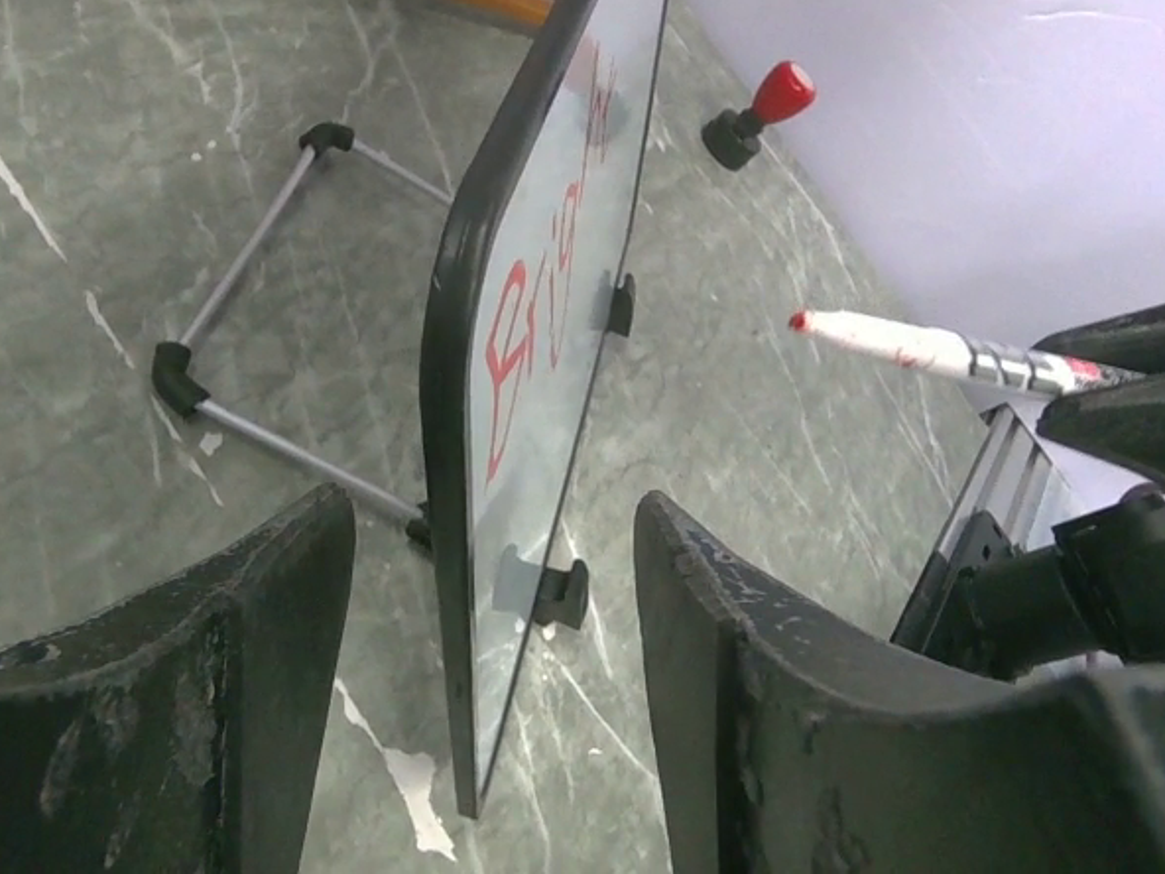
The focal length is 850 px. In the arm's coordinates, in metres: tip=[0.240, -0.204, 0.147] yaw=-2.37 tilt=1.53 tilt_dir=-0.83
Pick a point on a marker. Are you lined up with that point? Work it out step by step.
Marker: at (931, 351)
Spot straight below the gripper: (492, 506)
Offset right in the picture ≈ 0.074 m
Offset up in the picture ≈ 0.039 m
Picture right, in the arm's axes = (cos(yaw), sin(yaw)) = (cos(-2.37), sin(-2.37)) = (-0.717, -0.697)
Picture up, in the arm's axes = (-sin(yaw), cos(yaw)) = (0.697, -0.717)
Move = offset right × picture right + offset up × picture up = 0.074 × (-0.717, -0.697) + 0.039 × (0.697, -0.717) = (-0.026, -0.080) m
New position = tip + move = (0.240, -0.204) + (-0.026, -0.080) = (0.214, -0.284) m
Length of the move = √((-0.026)² + (-0.080)²) = 0.084 m
Lined up (within 0.02 m)? 0.084 ≥ 0.02, so no
